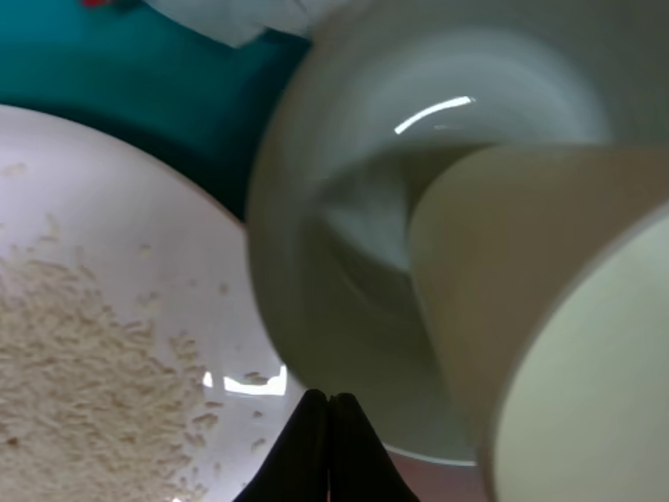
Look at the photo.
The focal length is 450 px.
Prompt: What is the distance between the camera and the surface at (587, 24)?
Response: roughly 12.6 centimeters

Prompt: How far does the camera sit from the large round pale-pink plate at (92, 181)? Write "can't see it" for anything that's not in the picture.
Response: roughly 12.9 centimeters

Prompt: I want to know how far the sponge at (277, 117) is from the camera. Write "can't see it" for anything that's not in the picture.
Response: can't see it

